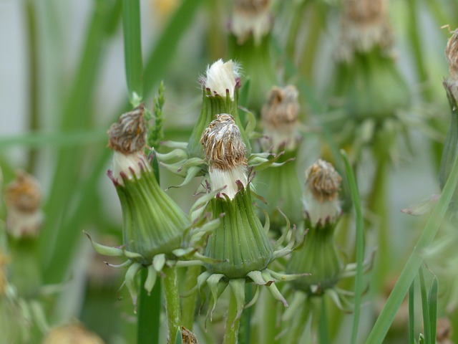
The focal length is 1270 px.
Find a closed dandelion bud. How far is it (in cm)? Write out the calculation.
Position in the image: (234, 204)
Opposite edges: (220, 115), (242, 277)
Apparent size = √((242 - 220)² + (277 - 115)²) = 163 px
True size ≈ 2.6 cm
Distance from the camera = focal length · true size / apparent size = 1270 · 2.6 / 163 = 20.3 cm
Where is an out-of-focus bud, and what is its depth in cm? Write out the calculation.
Position in the image: (285, 144)
Opposite edges: (278, 233), (281, 88)
Apparent size = √((281 - 278)² + (233 - 88)²) = 145 px
True size ≈ 2.8 cm
Distance from the camera = focal length · true size / apparent size = 1270 · 2.8 / 145 = 24.5 cm
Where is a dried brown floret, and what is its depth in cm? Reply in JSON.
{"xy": [129, 132], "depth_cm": 20.4}
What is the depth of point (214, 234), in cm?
20.5
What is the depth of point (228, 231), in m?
0.20
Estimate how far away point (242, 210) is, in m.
0.21
